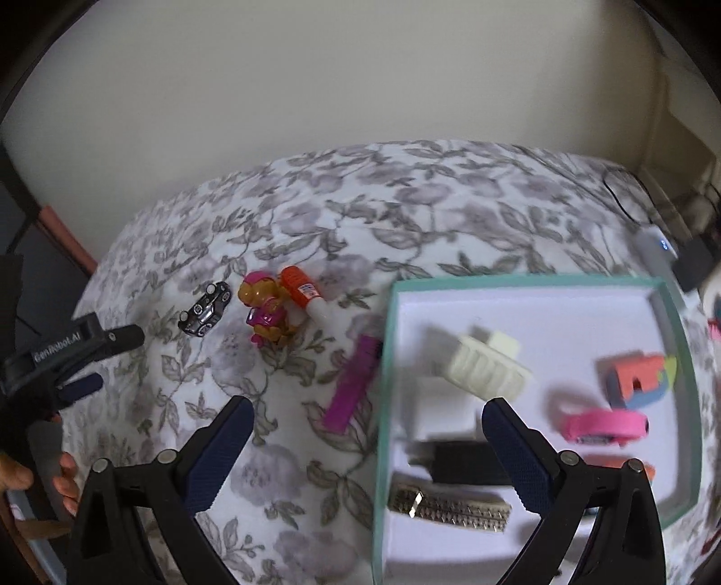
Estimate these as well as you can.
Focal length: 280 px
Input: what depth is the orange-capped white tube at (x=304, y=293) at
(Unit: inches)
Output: Looks like 9.6 inches.
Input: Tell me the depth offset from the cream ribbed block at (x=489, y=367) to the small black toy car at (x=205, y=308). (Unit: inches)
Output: 4.3 inches, approximately.
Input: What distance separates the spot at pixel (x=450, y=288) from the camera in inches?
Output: Maybe 8.4 inches.
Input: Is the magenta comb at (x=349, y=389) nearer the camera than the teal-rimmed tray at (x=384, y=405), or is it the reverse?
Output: The teal-rimmed tray, I think.
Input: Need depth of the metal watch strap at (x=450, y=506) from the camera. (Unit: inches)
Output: Somewhere near 5.5 inches.
